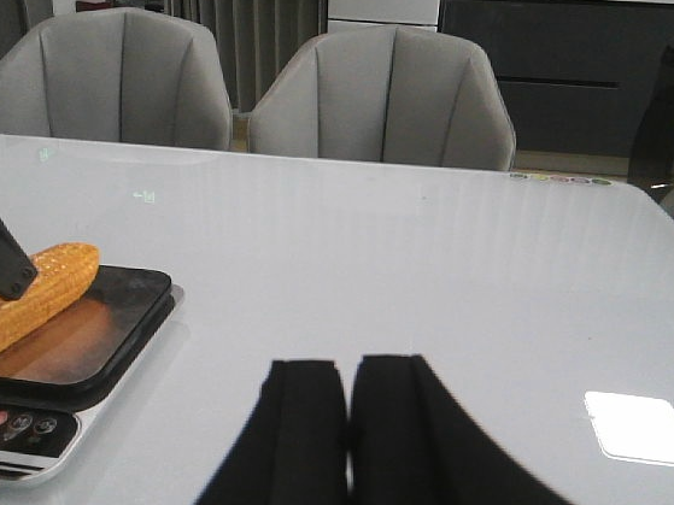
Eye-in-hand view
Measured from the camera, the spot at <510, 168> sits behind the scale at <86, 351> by 65.9 centimetres.
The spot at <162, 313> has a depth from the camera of 43.1 centimetres.
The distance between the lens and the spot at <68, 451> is 31.7 centimetres.
